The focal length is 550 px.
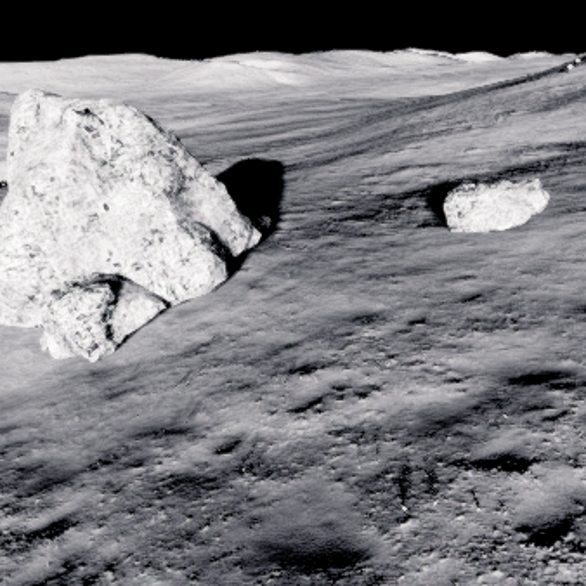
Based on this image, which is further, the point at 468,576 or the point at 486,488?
the point at 486,488

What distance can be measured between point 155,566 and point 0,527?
304 centimetres

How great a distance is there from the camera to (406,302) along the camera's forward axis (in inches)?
451

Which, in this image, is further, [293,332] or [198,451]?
[293,332]

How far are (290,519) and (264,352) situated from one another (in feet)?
15.2

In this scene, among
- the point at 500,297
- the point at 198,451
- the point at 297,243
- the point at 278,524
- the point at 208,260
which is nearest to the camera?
the point at 278,524

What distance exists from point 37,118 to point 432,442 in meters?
13.8

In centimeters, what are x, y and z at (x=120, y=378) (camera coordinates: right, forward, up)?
(-347, 1226, -163)

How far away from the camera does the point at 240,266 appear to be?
16585 mm

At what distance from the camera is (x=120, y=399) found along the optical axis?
37.1ft

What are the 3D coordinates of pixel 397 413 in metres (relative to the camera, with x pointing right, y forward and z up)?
(1.56, 8.33, -1.69)

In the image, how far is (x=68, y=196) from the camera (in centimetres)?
1335

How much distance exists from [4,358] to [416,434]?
1153 cm

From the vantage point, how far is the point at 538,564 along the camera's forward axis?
5.49 m

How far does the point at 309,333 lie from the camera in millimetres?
11454

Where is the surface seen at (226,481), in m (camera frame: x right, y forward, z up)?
(-0.83, 7.99, -2.40)

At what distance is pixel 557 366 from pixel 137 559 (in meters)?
6.09

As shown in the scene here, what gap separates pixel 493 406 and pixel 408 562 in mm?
2777

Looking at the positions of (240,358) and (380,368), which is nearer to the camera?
(380,368)

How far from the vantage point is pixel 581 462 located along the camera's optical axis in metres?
6.48

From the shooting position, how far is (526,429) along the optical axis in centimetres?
718

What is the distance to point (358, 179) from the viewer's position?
25.6 m

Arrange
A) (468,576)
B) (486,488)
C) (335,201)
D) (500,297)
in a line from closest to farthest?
(468,576), (486,488), (500,297), (335,201)
